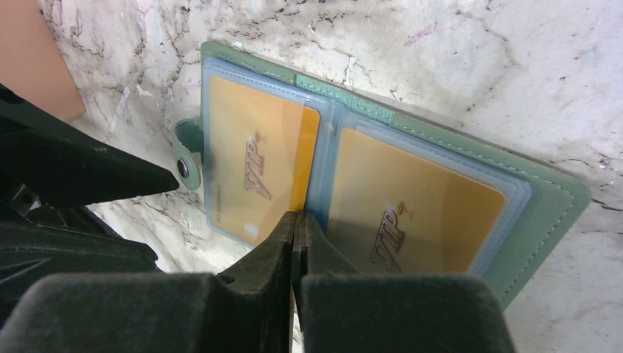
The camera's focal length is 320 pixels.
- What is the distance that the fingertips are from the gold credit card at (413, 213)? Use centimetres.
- About 5.7 cm
